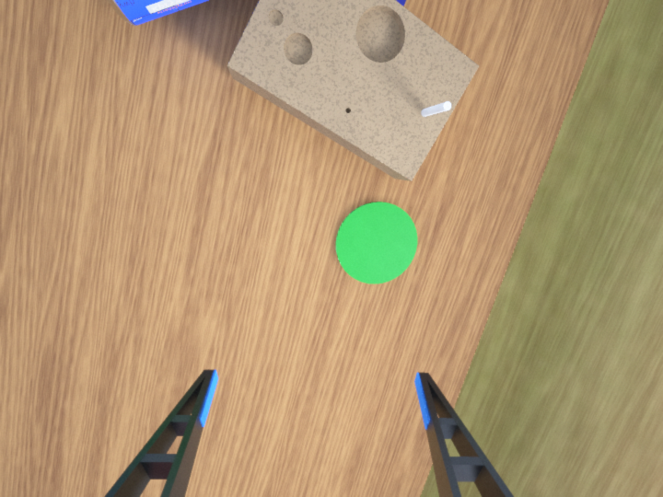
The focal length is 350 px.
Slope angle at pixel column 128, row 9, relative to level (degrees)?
70
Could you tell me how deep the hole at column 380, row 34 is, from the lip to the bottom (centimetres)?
1
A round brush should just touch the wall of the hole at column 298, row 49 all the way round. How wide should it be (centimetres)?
2
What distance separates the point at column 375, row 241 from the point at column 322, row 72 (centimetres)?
16
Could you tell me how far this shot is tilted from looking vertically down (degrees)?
17
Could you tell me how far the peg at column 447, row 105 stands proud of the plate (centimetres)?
4
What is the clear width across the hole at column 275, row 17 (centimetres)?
1
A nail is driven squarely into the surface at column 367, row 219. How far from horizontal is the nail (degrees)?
90
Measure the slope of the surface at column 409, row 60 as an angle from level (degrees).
0
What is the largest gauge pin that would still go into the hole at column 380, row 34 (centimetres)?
4
